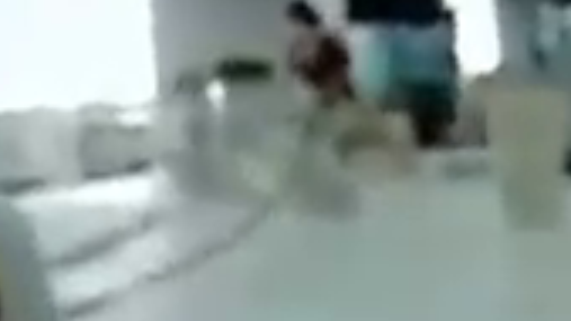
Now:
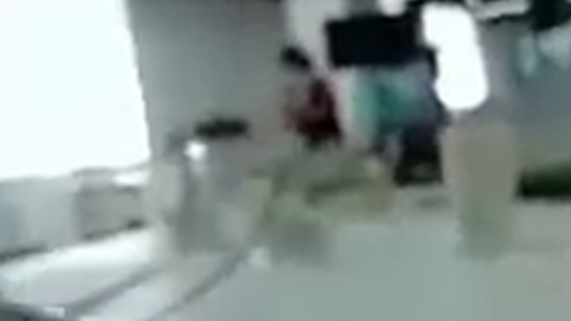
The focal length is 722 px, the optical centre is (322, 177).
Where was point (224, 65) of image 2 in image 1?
[240, 11]
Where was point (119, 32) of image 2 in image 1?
out of view
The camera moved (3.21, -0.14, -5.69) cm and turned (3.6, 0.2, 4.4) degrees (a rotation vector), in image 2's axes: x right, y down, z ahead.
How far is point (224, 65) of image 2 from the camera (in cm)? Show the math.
Same point in image 1: (240, 11)
Lens distortion: small
Corrected for the turn = (240, 11) rotated by (-3.6, -0.2, -4.4) degrees = (228, 65)
Shift in x = 228 - 224 = 4 px, too small to triangulate
Depth ≈ 605.9 cm
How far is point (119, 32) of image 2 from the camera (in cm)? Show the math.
Same point in image 1: out of view, so can't triangulate
Depth ≈ 561.4 cm
